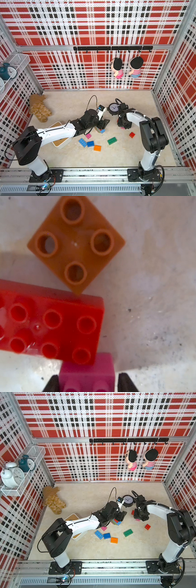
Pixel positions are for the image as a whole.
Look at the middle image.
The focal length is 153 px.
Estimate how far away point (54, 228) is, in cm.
6.5
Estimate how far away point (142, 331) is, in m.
0.098
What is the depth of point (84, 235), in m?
0.065
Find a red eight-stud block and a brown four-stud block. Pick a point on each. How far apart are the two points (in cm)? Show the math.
Red eight-stud block: pixel (38, 322), depth ~ 7.7 cm
Brown four-stud block: pixel (76, 237), depth ~ 6.5 cm
Gap in the image plane ~ 4.1 cm
Depth gap = 7.7 - 6.5 = 1.2 cm
Straight-line distance = sqrt(gap in the image plane**2 + depth gap**2) = sqrt(4.1**2 + 1.2**2) = 4.3 cm
